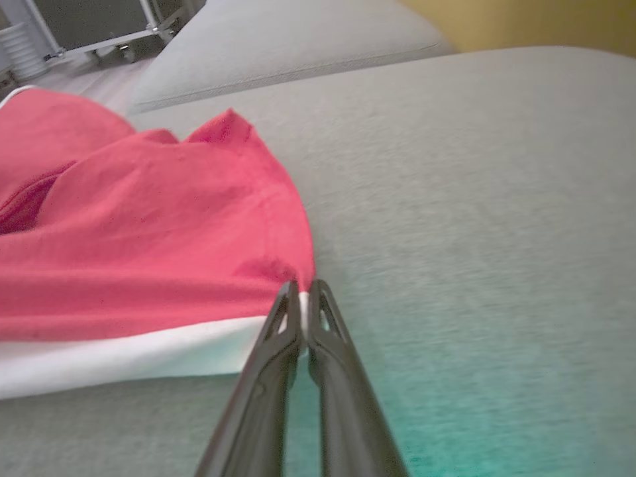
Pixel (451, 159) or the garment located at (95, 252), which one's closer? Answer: the garment located at (95, 252)
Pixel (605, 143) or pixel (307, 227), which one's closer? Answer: pixel (307, 227)
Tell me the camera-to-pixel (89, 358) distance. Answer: about 10.9 cm
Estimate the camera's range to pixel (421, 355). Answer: about 11.1 cm
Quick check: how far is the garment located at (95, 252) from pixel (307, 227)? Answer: about 9.4 cm
